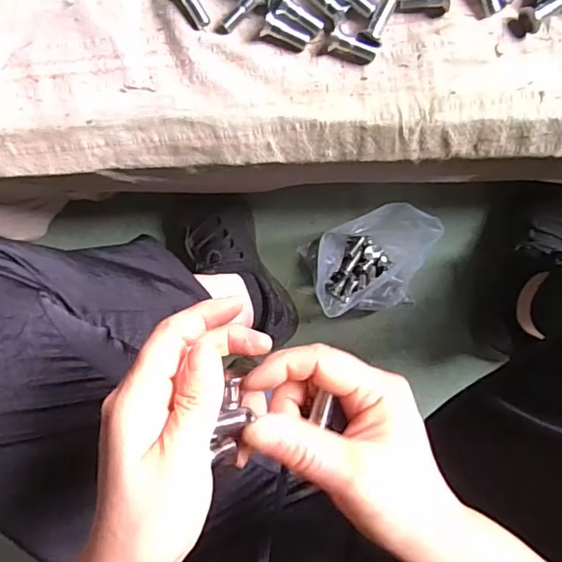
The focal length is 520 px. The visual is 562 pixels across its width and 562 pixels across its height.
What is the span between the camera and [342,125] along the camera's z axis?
1.216 feet

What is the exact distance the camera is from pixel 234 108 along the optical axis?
372 mm

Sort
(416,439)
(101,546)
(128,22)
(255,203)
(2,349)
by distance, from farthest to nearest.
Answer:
(255,203), (128,22), (2,349), (416,439), (101,546)

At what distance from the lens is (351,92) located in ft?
1.209

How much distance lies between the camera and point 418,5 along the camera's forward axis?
35.4 centimetres

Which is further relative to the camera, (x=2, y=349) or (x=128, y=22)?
(x=128, y=22)

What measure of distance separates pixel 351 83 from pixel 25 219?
1.484ft

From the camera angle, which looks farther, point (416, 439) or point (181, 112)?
point (181, 112)

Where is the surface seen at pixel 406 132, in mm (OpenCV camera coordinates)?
(92, -110, 375)

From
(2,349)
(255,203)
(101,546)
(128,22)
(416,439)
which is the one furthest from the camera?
(255,203)

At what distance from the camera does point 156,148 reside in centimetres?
39.2

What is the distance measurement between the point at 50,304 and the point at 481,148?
337 millimetres

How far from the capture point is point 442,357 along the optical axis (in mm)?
673

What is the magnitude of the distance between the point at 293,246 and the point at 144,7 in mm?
364

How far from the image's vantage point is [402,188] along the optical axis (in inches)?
26.08

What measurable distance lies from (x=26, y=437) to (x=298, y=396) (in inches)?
7.61

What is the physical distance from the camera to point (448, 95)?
0.362 meters

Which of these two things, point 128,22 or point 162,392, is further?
point 128,22

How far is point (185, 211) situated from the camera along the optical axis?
0.671m

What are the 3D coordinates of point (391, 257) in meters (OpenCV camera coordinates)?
(0.137, -0.032, 0.647)

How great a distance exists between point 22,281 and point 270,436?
0.748 feet

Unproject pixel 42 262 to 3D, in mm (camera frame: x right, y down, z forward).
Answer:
(-181, -15, 390)

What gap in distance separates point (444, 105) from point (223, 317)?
0.743ft
